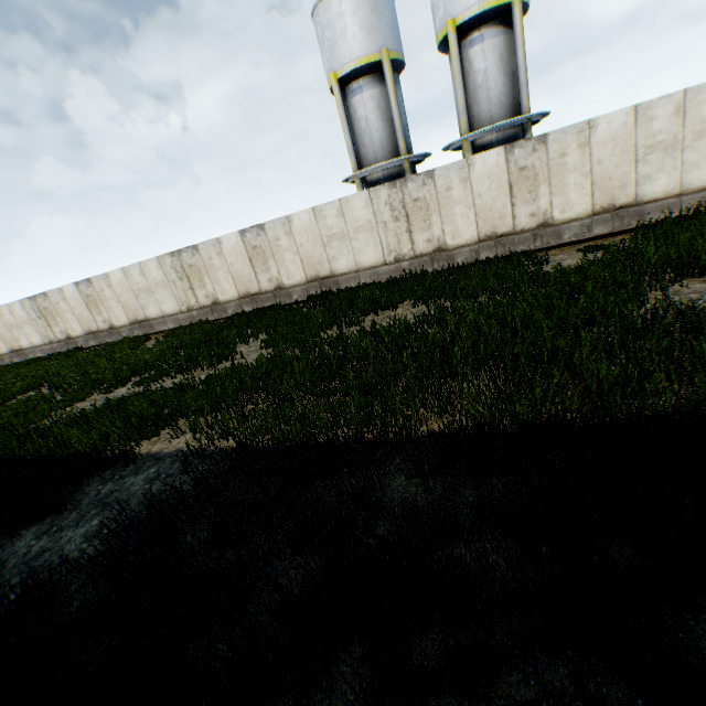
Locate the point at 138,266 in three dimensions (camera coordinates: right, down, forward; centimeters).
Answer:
(-1088, -439, 1791)

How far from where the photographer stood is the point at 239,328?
13633 mm

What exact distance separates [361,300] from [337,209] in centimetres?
500

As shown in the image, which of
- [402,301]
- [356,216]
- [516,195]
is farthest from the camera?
[356,216]

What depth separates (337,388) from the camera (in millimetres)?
6316

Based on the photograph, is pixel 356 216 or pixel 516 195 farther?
pixel 356 216

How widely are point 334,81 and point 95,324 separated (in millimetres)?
18536

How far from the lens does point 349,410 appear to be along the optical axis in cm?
527

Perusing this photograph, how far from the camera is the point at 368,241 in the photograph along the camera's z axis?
14422mm

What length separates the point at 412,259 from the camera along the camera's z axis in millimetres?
14234

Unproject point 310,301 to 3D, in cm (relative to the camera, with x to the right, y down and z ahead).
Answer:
(-185, -224, 1541)

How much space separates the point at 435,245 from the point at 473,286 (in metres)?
4.96

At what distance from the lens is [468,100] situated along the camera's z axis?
1700 centimetres

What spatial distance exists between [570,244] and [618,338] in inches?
379

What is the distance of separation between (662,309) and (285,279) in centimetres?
1344

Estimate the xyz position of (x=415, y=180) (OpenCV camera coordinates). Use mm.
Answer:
(2315, -6411, 13109)

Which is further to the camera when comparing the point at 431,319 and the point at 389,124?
the point at 389,124

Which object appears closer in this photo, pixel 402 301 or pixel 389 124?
pixel 402 301

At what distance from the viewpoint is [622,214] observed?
1186 centimetres

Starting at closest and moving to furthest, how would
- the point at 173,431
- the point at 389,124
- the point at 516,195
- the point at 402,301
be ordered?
1. the point at 173,431
2. the point at 402,301
3. the point at 516,195
4. the point at 389,124

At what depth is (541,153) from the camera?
1182cm

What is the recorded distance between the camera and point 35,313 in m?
21.2

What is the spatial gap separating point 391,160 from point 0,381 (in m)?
21.4
